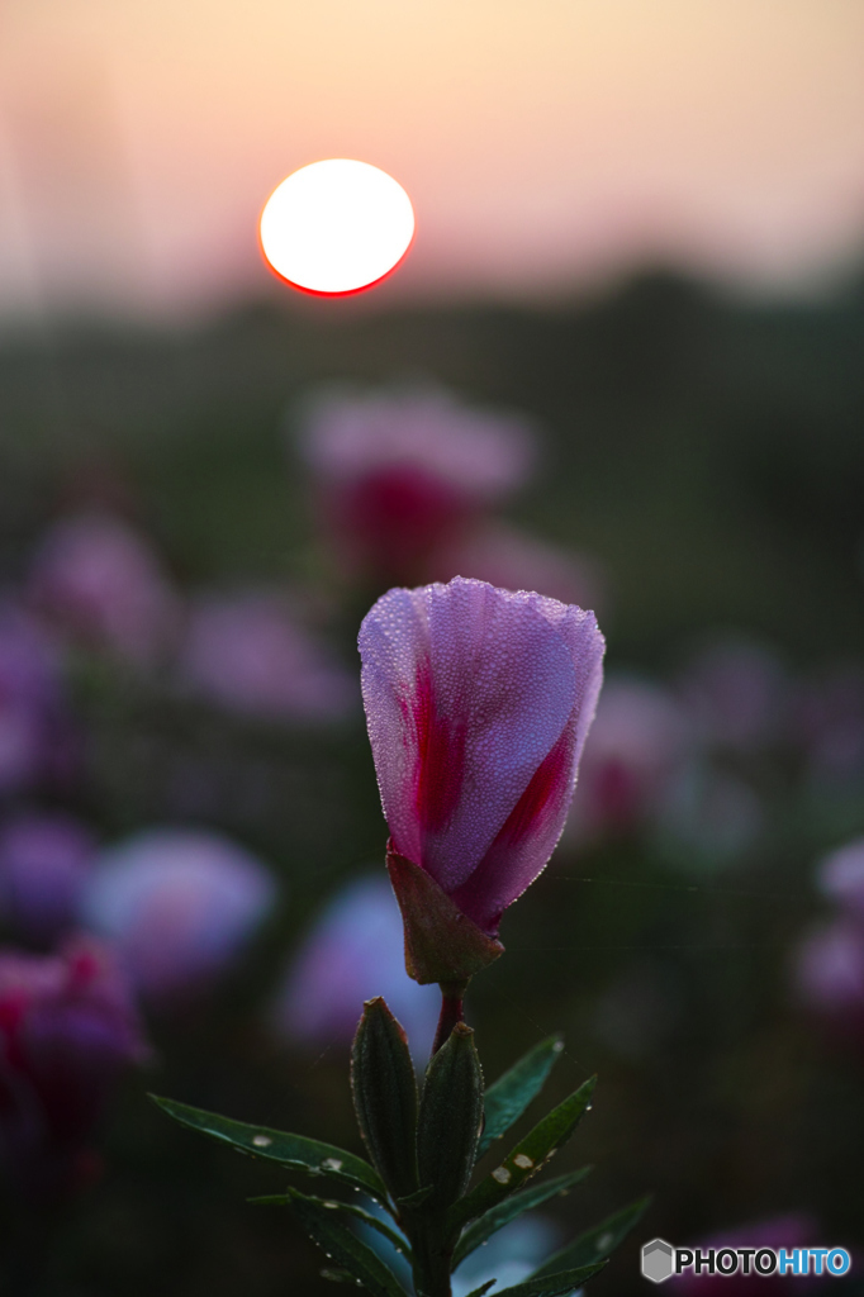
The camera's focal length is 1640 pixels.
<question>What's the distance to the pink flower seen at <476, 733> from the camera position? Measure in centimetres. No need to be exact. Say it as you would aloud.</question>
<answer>Nineteen centimetres.</answer>
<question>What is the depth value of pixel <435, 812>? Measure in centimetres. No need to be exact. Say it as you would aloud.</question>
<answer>Nineteen centimetres.</answer>
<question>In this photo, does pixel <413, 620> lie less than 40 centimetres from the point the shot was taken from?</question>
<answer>Yes.</answer>
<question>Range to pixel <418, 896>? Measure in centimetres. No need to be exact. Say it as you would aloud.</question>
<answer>Eighteen centimetres.</answer>
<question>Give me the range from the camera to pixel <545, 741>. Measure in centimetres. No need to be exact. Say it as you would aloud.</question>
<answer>Nineteen centimetres.</answer>
